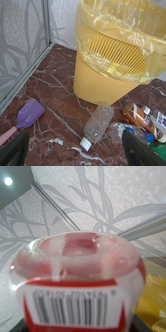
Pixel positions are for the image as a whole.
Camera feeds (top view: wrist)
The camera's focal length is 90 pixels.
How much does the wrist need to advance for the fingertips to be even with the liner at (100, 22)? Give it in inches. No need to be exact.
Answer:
5
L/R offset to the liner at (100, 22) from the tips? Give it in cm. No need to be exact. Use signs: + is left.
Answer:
-5
